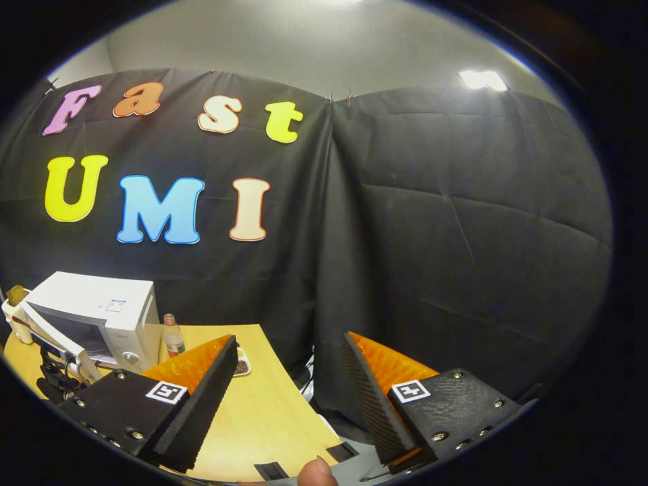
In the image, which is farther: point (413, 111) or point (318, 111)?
point (318, 111)

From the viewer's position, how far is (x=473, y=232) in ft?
1.78

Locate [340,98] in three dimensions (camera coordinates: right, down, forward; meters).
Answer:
(0.136, -0.917, 0.962)

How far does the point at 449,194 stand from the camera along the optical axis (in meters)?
0.59

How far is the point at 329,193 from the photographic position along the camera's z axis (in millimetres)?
940

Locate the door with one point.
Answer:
(52, 335)

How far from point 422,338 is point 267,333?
730 millimetres

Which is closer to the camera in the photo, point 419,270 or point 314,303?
point 419,270

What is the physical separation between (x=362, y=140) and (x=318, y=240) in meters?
0.55

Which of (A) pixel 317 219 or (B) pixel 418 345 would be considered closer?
(B) pixel 418 345

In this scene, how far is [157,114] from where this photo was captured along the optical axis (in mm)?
519

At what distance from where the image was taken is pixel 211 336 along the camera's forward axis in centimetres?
64.7

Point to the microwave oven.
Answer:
[92,317]

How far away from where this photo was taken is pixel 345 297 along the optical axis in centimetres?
82.0

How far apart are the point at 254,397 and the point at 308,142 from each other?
1182mm

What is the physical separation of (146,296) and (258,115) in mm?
944

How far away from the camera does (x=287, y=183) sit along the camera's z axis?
3.066ft

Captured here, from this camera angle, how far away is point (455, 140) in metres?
0.57

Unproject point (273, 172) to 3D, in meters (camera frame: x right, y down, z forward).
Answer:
(-0.216, -0.362, 0.902)
